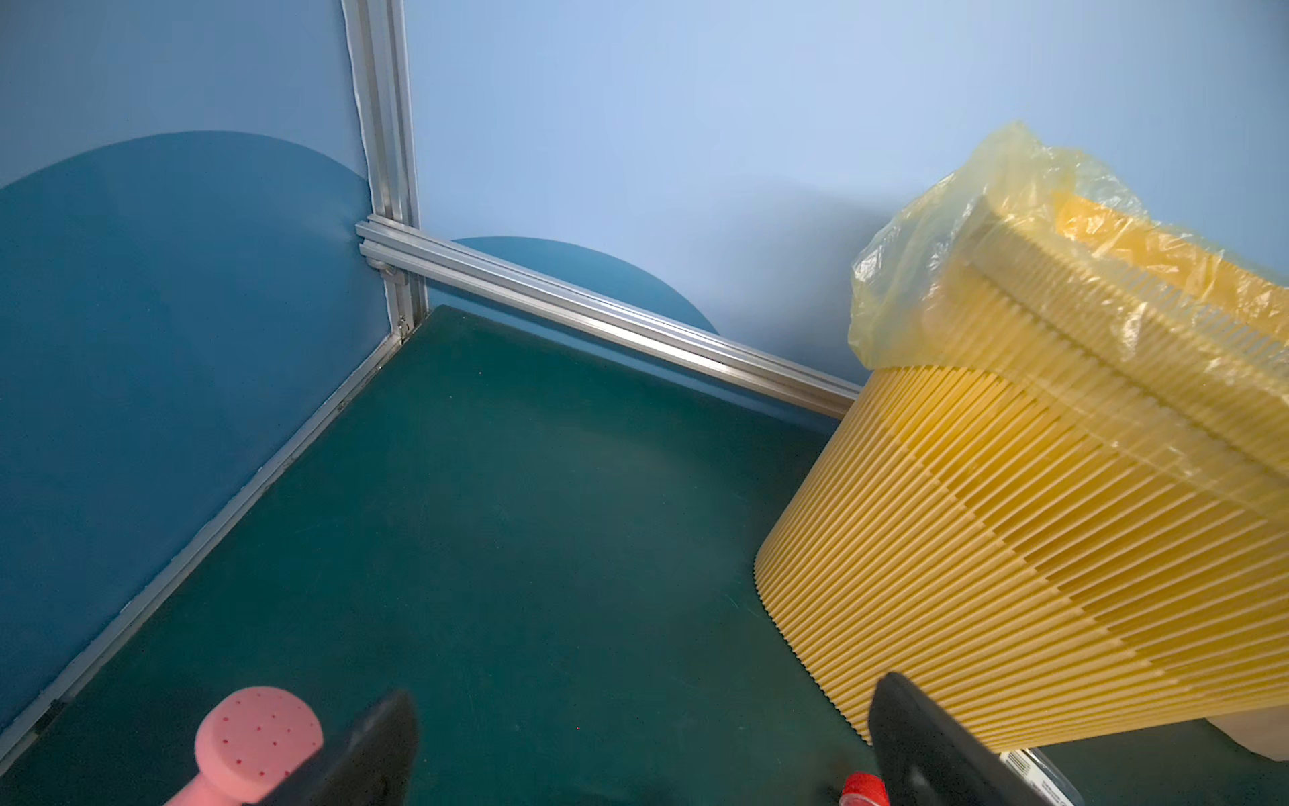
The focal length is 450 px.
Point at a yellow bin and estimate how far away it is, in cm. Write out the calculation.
Location: (1027, 541)
Opposite edges: (1022, 215), (1022, 747)
Apparent size = 747 - 215 = 532 px
Real size: about 27.5 cm
Depth = focal length * real size / apparent size = 450 * 27.5 / 532 = 23.3 cm
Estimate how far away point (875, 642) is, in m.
0.301
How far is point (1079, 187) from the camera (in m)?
0.269
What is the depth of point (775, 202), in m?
0.402
